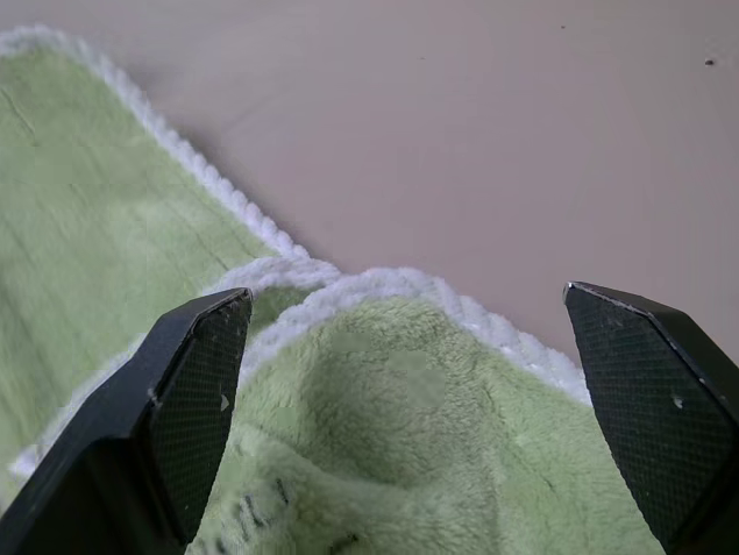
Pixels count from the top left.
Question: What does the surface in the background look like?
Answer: Plain, smooth and greyish-pink

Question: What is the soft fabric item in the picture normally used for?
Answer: Drying or wiping things

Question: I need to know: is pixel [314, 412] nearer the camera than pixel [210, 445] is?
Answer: No

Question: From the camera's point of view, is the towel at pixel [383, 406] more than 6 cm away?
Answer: Yes

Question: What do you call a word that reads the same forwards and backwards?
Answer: A palindrome

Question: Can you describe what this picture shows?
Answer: A soft, light green cloth with a thick white stitched edge lies folded on a plain surface, with two dark gripper fingers on either side of the view.

